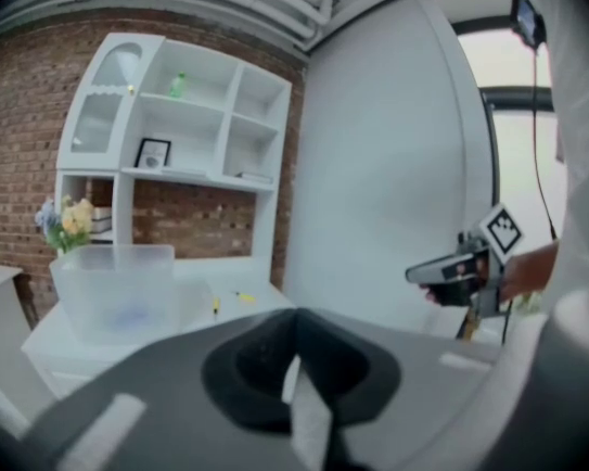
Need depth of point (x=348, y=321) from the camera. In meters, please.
0.085 m
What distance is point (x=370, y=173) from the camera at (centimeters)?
73.7 cm
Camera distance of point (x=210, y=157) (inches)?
31.7 in
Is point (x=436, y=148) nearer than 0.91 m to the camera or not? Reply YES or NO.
YES
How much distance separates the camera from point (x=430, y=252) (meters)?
0.538 m
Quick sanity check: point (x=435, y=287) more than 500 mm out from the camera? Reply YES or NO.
NO
